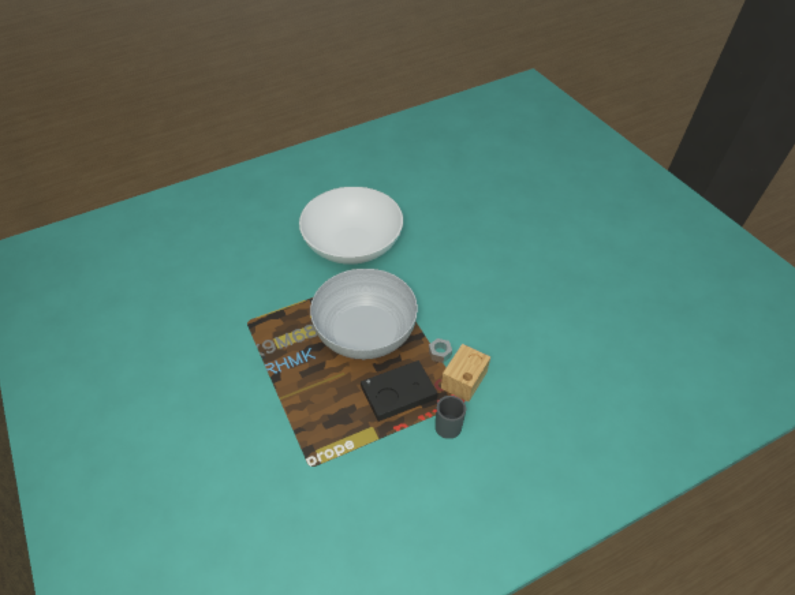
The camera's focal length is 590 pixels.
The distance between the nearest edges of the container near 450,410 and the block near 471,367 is 1.2 inches.
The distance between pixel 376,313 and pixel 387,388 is 6.2 inches.
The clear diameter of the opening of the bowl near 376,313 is 6.4 inches.
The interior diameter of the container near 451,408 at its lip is 1.4 inches.
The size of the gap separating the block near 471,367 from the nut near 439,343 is 0.5 inches.
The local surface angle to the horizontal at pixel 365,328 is 0 degrees.
